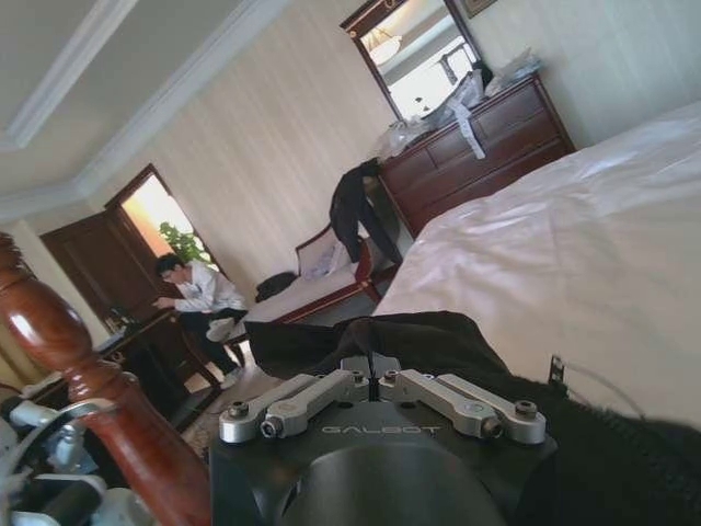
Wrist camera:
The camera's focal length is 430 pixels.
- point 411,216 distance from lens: 306.0 cm
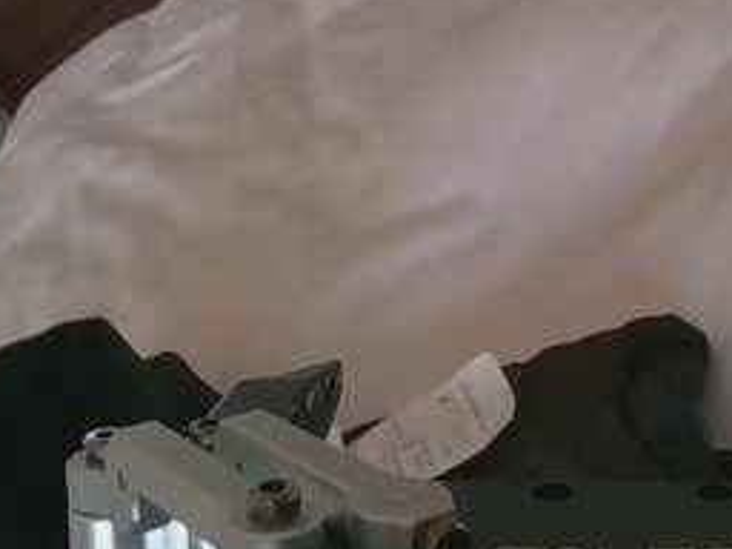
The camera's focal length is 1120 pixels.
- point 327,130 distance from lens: 85.4 cm
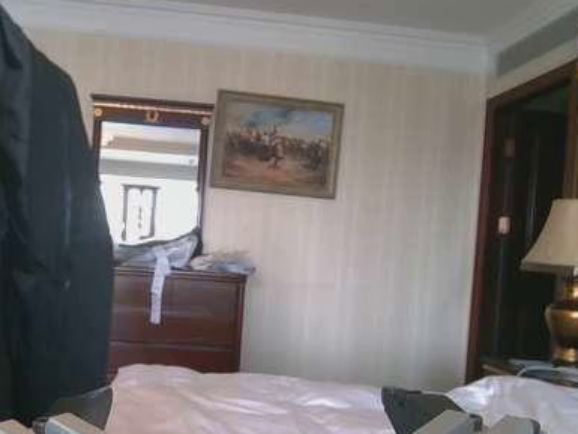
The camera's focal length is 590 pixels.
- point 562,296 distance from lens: 276.5 cm
